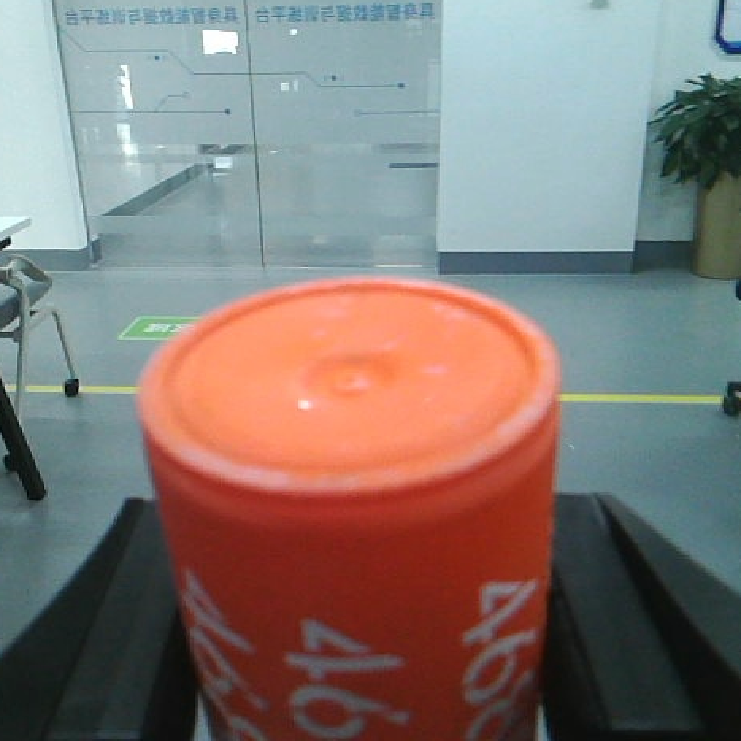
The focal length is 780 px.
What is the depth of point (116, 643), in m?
0.080
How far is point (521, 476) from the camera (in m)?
0.073
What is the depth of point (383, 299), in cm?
9.5
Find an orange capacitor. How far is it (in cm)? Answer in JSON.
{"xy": [354, 505], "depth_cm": 6.8}
